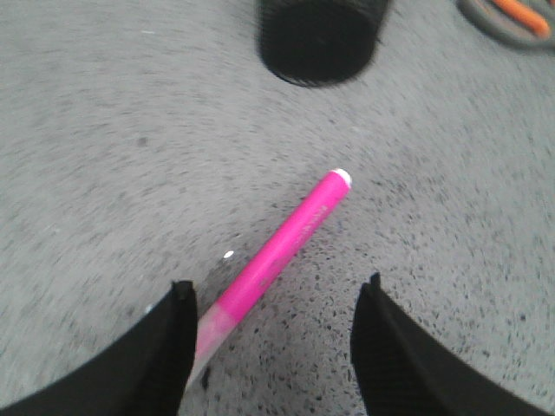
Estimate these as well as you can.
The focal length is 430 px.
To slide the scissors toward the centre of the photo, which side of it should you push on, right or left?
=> right
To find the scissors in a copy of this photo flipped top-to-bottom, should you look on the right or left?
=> right
